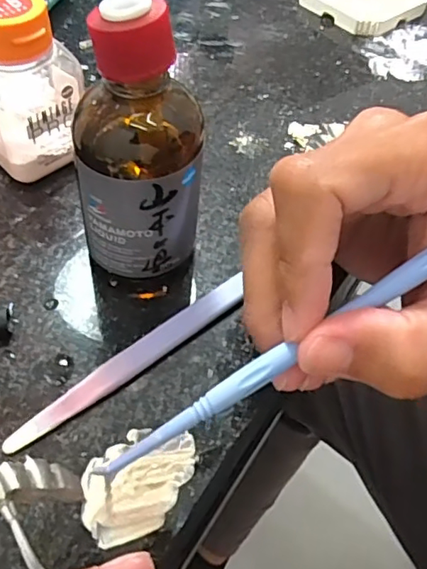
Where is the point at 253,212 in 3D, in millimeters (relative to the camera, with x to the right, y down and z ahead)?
(12, -21, 160)

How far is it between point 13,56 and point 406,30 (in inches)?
9.90

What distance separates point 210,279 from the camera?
215mm

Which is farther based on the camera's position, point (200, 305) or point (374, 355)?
point (200, 305)

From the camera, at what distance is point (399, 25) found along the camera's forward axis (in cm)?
33.4

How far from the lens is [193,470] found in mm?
174

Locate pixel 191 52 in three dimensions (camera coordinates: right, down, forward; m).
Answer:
(-0.012, -0.133, 0.299)

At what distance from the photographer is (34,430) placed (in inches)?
6.84

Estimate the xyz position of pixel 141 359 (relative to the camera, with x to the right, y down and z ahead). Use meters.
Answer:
(-0.025, 0.025, 0.190)

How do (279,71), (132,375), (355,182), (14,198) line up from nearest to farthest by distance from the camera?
(355,182) → (132,375) → (14,198) → (279,71)

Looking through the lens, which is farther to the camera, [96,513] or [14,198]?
[14,198]

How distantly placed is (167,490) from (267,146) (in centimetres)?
16.1

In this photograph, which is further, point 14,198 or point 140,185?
point 14,198

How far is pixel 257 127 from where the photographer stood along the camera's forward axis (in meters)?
0.268

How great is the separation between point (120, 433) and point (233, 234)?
9.2 centimetres

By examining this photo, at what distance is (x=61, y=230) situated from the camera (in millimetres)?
221

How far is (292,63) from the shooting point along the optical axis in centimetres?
30.2

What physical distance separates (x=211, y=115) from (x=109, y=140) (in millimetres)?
121

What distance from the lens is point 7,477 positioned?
11.2 centimetres

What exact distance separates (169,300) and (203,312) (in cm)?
1.4

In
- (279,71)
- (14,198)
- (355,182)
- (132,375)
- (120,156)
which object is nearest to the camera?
(355,182)

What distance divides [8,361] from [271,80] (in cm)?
20.1

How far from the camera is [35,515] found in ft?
0.533
